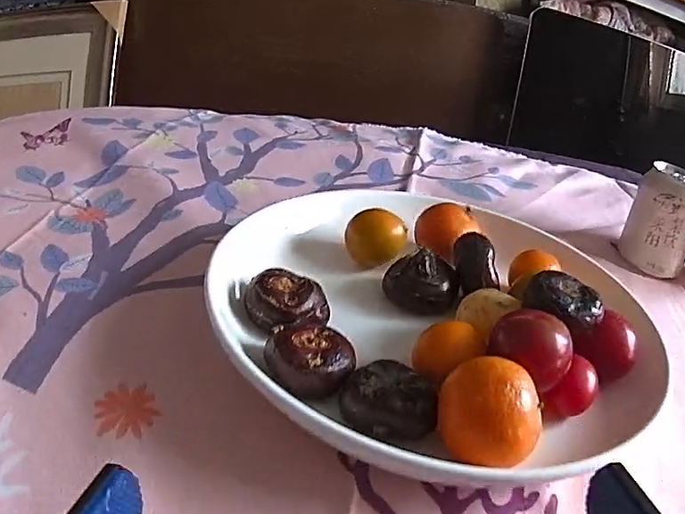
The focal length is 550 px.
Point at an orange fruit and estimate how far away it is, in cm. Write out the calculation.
Pixel: (491, 421)
Edges: (438, 411), (540, 411)
Span in pixels = 540 - 438 = 102 px
Physical span ~ 4.0 cm
Depth = focal length * physical span / span in pixels = 550 * 4.0 / 102 = 21.6 cm
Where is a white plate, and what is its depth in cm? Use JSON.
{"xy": [298, 231], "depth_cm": 34.6}
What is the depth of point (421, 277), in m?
0.305
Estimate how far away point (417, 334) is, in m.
0.302
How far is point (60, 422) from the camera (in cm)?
21.6
